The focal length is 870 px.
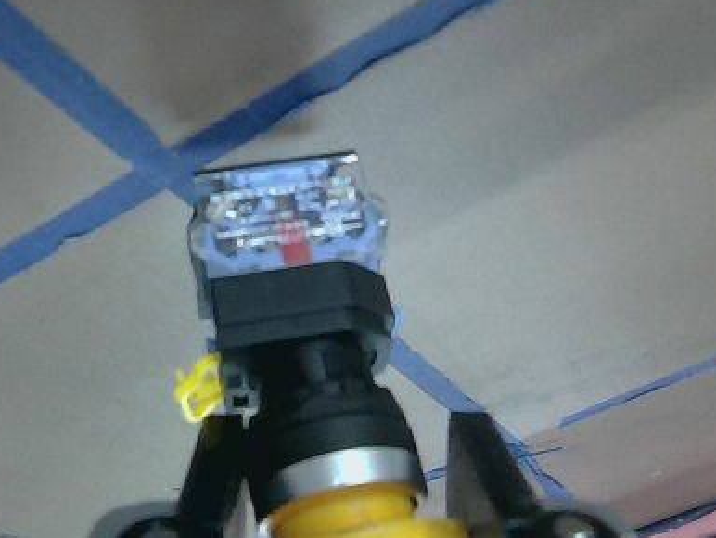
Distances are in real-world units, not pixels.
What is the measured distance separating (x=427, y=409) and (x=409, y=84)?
0.18 meters

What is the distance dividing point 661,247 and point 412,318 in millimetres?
78

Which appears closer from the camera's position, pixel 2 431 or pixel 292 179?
pixel 292 179

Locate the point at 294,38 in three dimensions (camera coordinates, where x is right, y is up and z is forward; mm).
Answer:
(-12, 44, 162)

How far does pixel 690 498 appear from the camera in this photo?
55.5cm

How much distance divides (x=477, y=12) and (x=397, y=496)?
3.67 inches

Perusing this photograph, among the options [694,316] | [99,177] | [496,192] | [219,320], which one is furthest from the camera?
[694,316]

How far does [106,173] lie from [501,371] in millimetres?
184

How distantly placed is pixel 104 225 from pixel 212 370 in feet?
0.19

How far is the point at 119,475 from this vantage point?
1.026 feet

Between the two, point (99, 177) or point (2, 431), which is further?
point (2, 431)

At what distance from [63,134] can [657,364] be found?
263 millimetres

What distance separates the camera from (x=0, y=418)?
25.4cm

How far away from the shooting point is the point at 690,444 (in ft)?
1.50

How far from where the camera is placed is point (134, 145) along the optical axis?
174 mm

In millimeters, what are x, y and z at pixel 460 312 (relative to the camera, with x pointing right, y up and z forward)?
(32, -13, 273)

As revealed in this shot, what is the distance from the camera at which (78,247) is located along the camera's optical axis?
19.7 cm

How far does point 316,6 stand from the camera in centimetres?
15.7

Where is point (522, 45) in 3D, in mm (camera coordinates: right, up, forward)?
(34, 46, 180)

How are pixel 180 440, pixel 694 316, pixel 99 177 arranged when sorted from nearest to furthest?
1. pixel 99 177
2. pixel 180 440
3. pixel 694 316

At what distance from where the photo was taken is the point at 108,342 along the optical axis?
0.771 feet

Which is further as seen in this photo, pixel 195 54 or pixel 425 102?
pixel 425 102

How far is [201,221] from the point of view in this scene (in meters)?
0.15
